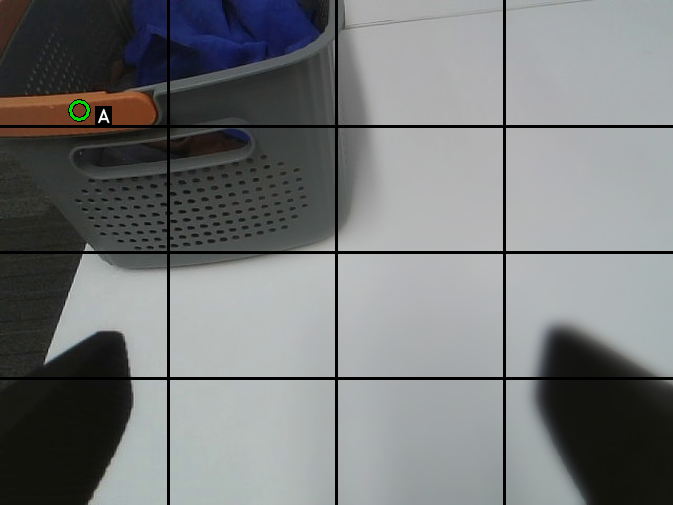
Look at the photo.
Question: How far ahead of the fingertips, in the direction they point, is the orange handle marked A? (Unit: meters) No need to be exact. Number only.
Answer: 0.21

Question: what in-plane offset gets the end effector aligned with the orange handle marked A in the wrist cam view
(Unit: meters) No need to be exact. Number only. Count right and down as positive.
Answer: [-0.15, -0.03]

